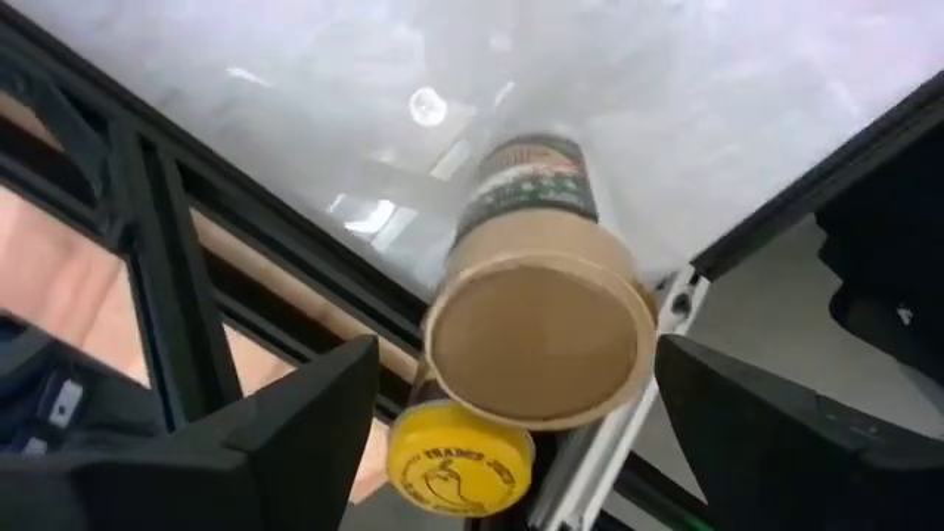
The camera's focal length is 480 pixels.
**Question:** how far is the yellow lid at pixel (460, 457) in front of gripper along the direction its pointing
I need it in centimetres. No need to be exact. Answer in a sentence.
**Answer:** The forward offset of the yellow lid at pixel (460, 457) from the gripper's fingertips along the gripper's axis is 2 cm.

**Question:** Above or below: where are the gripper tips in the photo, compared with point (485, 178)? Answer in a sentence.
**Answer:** The gripper tips appear below point (485, 178) in the photo.

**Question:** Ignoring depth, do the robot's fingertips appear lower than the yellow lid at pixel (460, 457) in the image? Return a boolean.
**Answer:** False.

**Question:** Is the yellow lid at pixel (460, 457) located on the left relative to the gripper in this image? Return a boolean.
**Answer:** True

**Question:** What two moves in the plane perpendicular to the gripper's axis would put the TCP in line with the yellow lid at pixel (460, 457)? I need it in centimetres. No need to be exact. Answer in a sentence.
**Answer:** To center the yellow lid at pixel (460, 457) on the tool axis, the gripper moves 1 cm to the left and 5 cm down.

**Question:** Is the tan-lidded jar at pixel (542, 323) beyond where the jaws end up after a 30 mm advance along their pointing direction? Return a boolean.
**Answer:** False

